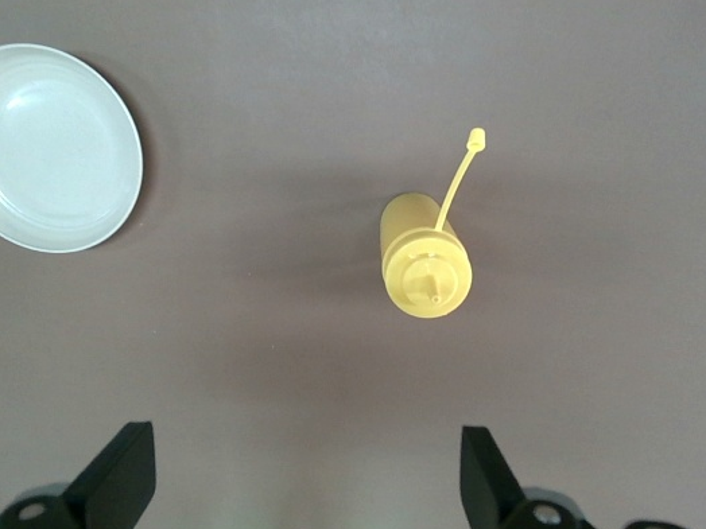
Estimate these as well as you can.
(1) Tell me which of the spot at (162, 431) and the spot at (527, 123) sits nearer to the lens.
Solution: the spot at (527, 123)
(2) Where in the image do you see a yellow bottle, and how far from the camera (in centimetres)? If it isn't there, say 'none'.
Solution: (425, 269), 36.1 centimetres
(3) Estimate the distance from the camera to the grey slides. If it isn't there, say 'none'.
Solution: none
